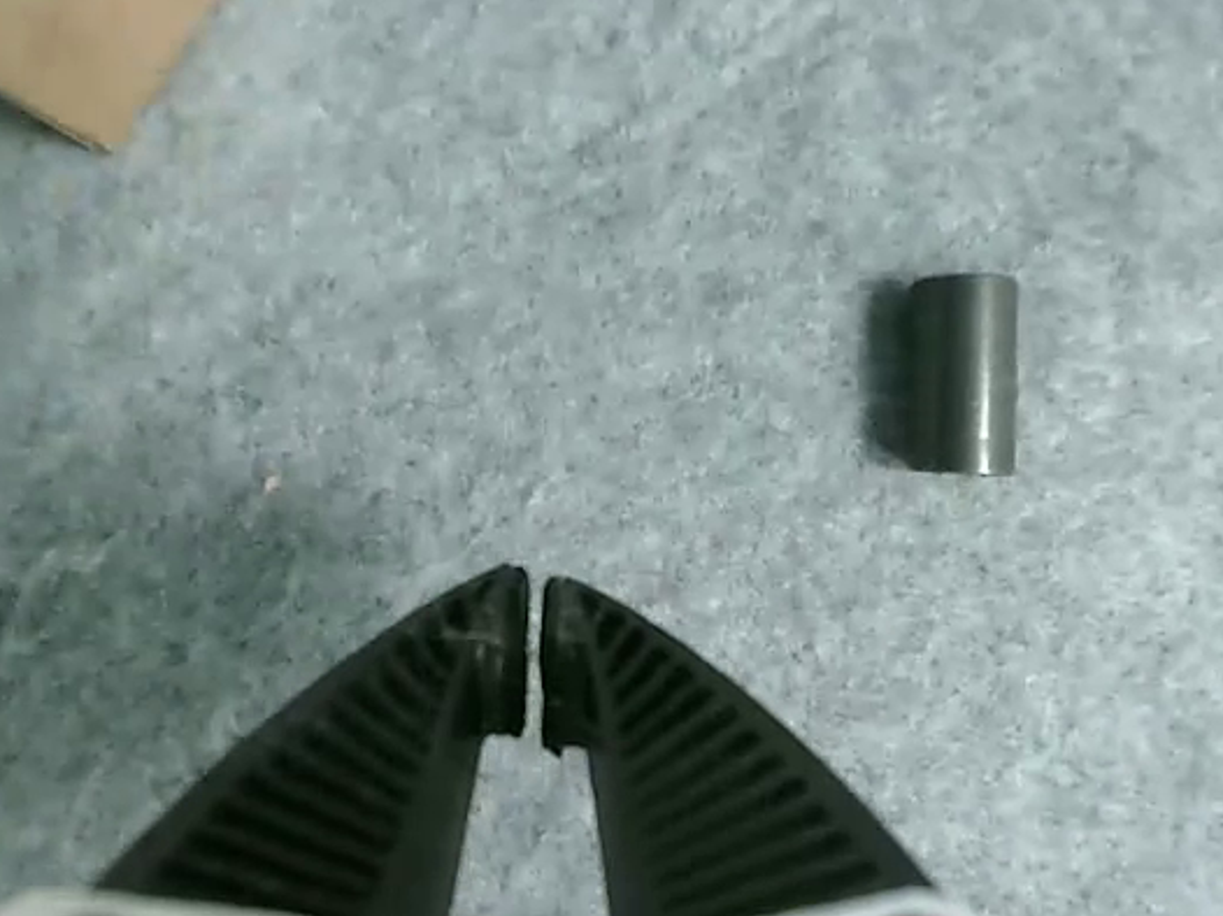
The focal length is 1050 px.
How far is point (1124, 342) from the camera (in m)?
0.189
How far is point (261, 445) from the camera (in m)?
0.196
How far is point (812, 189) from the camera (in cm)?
19.2
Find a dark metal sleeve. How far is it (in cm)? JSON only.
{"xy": [963, 315], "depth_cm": 17.7}
